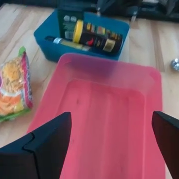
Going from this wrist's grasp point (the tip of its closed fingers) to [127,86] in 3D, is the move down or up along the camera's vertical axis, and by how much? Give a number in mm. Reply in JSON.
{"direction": "up", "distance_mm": 26}

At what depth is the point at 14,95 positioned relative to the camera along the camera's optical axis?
278 millimetres

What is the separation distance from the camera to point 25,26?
470mm

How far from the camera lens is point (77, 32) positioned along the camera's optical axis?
0.358 m

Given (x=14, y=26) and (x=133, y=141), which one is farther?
(x=14, y=26)

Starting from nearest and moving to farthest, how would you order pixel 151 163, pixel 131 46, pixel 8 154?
pixel 8 154 → pixel 151 163 → pixel 131 46

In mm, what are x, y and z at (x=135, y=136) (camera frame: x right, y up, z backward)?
(83, -85, -285)

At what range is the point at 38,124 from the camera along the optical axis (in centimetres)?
25.0

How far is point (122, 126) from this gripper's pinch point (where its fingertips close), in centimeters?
20.0

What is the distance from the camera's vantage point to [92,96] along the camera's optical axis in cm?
33.4

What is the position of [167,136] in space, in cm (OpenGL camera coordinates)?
(4.3, -2.6, -8.6)

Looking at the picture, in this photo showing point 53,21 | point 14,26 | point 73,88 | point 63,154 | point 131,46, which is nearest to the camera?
point 63,154

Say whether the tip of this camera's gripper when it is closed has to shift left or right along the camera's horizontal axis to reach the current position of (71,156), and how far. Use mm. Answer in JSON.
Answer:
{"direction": "left", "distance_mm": 47}

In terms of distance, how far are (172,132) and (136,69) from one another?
0.766 ft

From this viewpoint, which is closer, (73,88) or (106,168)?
(106,168)

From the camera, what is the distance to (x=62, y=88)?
326mm

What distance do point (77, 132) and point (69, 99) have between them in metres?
0.072

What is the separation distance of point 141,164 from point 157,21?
434 mm

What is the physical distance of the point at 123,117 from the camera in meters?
0.307

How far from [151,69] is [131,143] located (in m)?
0.138

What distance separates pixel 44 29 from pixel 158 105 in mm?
292

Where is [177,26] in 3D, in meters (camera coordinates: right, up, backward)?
(0.274, 0.196, -0.482)

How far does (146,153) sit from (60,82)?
0.654 ft

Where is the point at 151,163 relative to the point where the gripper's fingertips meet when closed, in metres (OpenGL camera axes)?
(0.076, -0.092, -0.128)

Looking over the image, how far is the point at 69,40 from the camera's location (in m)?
0.417

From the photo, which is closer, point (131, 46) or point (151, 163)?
point (151, 163)

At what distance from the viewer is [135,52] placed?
0.413 meters
